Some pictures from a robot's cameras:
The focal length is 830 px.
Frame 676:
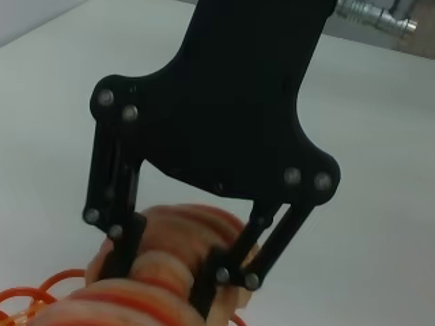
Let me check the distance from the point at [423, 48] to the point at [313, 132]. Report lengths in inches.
65.6
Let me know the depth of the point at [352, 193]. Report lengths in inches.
22.1
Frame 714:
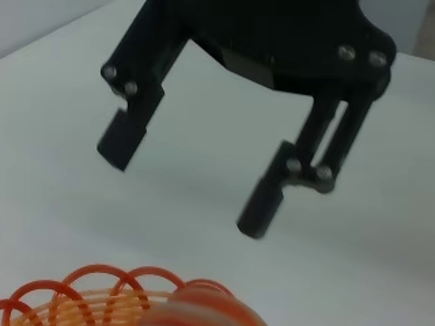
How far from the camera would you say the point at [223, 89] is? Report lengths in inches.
27.0
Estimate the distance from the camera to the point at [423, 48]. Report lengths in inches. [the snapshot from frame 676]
87.1
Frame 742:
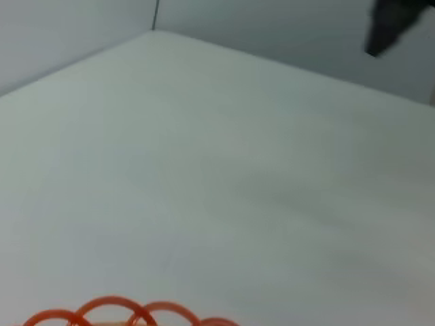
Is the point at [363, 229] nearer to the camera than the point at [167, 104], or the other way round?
point at [363, 229]
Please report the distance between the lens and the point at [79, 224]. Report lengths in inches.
19.8
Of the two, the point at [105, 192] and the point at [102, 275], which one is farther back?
point at [105, 192]
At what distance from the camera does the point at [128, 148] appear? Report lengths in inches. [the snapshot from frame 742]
24.1
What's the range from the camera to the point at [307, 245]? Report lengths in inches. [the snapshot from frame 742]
21.1
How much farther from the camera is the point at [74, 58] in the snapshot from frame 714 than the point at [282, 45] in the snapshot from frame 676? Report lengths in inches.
17.9
